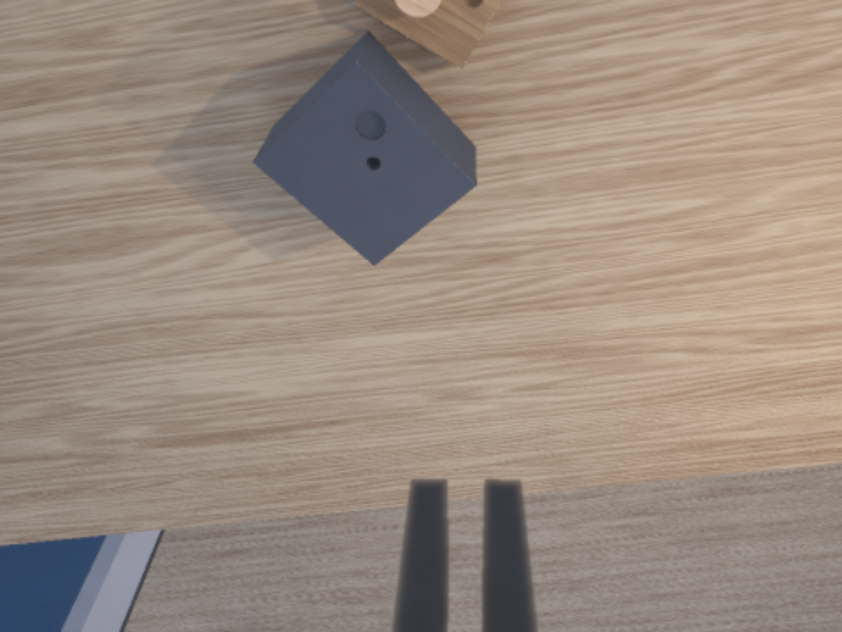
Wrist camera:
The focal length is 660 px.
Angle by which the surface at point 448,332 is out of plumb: 90°
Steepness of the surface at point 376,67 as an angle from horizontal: 89°
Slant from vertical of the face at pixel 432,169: 90°
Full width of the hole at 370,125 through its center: 1.7 cm
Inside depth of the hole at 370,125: 0.3 cm
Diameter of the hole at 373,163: 0.8 cm
